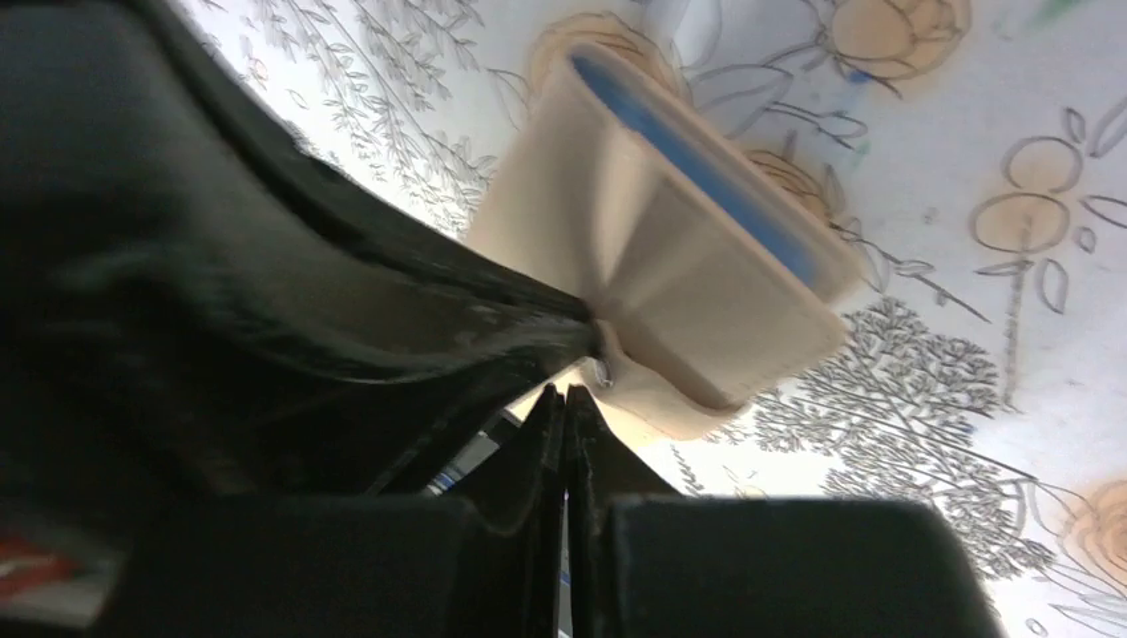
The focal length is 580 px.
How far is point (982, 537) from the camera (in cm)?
13.5
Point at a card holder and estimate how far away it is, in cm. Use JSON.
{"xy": [631, 213], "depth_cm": 11.6}
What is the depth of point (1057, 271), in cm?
9.6
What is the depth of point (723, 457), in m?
0.168
